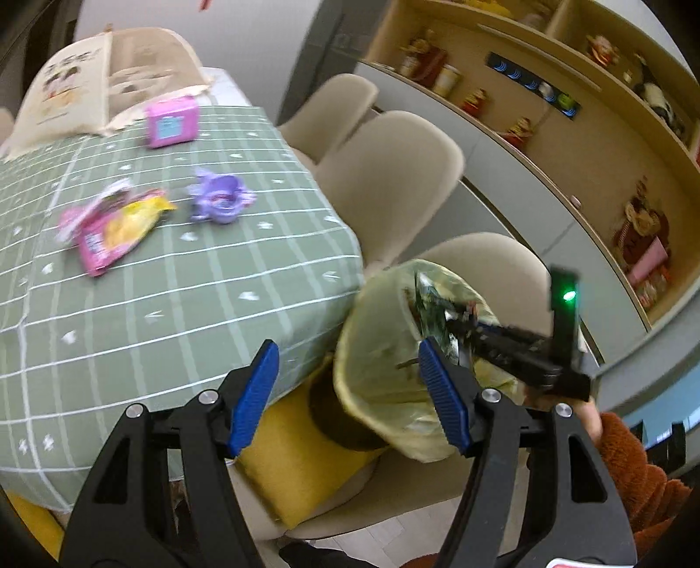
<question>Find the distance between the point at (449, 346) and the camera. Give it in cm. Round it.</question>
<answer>29 centimeters</answer>
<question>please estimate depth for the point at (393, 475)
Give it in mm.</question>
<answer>419 millimeters</answer>
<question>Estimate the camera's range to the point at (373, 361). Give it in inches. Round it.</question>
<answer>10 inches</answer>
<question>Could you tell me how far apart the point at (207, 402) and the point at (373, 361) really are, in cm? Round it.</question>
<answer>21 centimeters</answer>
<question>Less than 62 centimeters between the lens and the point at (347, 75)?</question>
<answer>Nope</answer>
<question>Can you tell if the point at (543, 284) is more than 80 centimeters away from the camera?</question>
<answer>Nope</answer>
